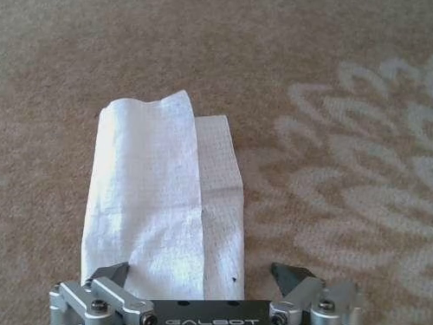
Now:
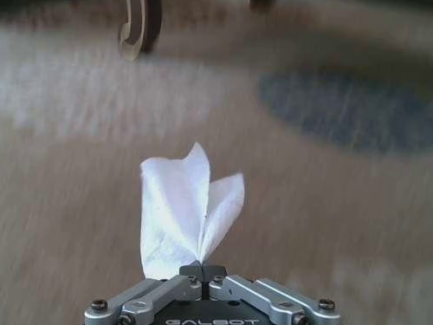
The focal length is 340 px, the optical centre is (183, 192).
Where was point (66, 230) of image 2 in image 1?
[21, 89]
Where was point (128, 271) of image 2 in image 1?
hidden
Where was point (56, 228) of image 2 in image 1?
[10, 89]
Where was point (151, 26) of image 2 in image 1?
out of view
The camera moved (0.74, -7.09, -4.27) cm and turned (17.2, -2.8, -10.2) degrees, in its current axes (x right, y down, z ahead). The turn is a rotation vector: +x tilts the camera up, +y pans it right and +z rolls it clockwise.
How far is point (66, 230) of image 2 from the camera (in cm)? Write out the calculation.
In image 1: (21, 89)
Lens distortion: small
Corrected for the turn = (21, 89) rotated by (-17.2, 2.8, 10.2) degrees = (59, 171)
Shift in y = 171 - 230 = -59 px
Pixels from centre = 171 - 192 = -21 px
Depth = (focal length * move down - pixels from centre * move ahead) / shift = (340 * (-7.09) - (-21) * (-4.27)) / (-59) = (-2410.6 - 89.67) / (-59) = -2500.27 / (-59) = 42.4 cm
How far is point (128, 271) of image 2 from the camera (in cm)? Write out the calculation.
In image 1: hidden, so can't triangulate
Estimated depth ≈ 37.4 cm
